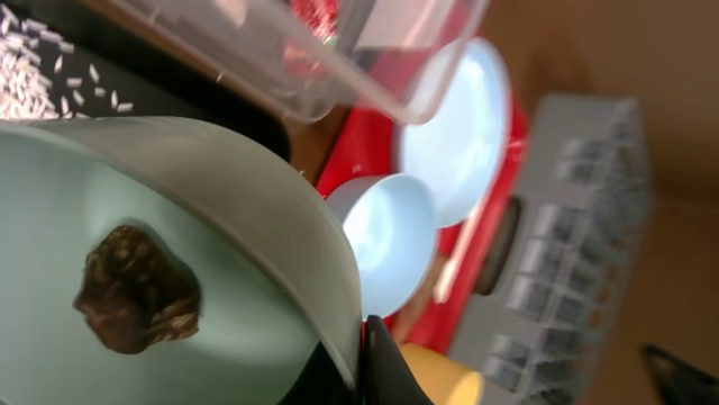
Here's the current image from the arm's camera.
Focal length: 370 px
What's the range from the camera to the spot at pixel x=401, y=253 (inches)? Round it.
The camera is 13 in from the spot at pixel x=401, y=253.
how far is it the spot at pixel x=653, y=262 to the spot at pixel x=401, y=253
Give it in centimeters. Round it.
Close to 92 cm.
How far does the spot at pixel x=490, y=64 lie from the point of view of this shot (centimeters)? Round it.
The depth is 37 cm.
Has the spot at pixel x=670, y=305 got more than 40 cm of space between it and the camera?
Yes
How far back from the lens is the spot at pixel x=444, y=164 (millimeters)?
It's roughly 381 mm from the lens.
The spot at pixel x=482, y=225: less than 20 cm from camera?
No
